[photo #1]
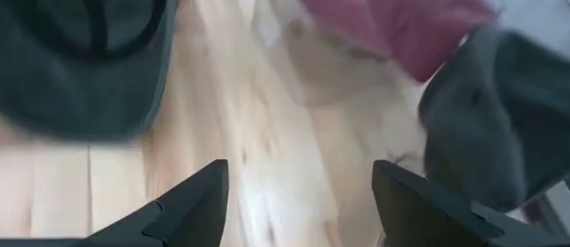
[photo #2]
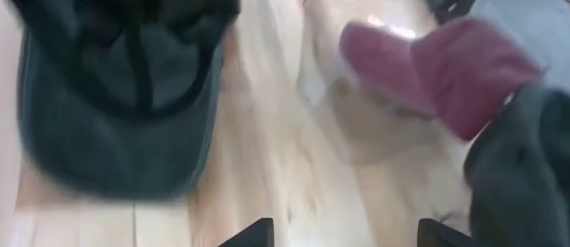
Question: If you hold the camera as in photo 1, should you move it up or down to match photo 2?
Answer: up

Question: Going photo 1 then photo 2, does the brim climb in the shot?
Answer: no

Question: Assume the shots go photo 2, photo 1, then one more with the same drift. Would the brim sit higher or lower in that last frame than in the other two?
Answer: higher

